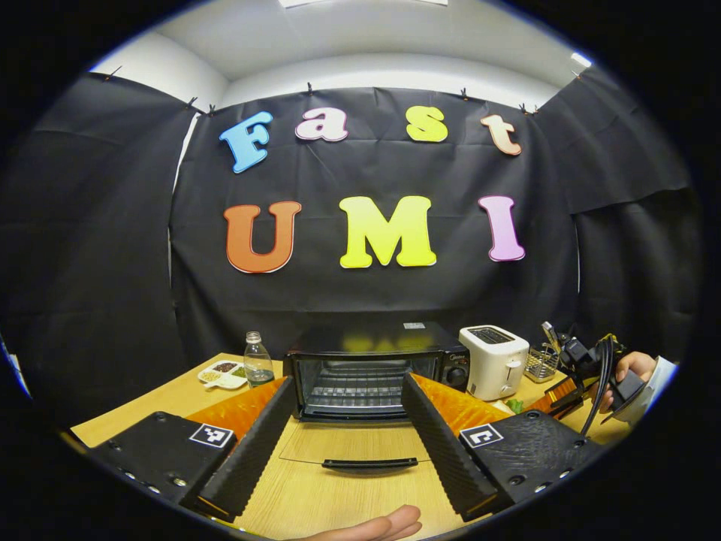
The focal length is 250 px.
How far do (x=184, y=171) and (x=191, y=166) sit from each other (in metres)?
0.043

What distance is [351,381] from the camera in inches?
20.00

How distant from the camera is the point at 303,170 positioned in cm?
84.6

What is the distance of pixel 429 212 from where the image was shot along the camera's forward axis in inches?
32.93

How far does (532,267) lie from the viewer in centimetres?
74.8

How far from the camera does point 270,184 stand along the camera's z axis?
0.841m

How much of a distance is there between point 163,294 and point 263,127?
3.028 ft

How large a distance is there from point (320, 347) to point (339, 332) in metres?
0.105

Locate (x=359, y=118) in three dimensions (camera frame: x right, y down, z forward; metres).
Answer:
(0.002, -0.762, 0.860)

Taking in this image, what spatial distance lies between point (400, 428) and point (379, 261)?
1.958 feet

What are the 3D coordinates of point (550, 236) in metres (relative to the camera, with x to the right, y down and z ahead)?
(0.756, -0.159, 0.726)

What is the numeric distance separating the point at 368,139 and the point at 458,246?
606mm

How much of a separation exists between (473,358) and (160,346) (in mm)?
1036

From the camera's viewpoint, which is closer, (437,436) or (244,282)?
(437,436)

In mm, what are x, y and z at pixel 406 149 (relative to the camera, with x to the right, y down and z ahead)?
(191, -556, 851)

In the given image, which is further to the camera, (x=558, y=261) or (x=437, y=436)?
(x=558, y=261)

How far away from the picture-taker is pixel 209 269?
79.2 cm

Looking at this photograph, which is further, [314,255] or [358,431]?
[314,255]

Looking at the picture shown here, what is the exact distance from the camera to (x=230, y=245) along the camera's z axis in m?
0.814

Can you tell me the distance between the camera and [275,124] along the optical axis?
2.790 ft

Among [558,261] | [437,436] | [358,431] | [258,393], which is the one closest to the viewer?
[437,436]

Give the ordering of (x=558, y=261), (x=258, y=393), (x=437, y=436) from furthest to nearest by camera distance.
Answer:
(x=558, y=261), (x=258, y=393), (x=437, y=436)

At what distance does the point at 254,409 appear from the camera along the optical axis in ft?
0.296
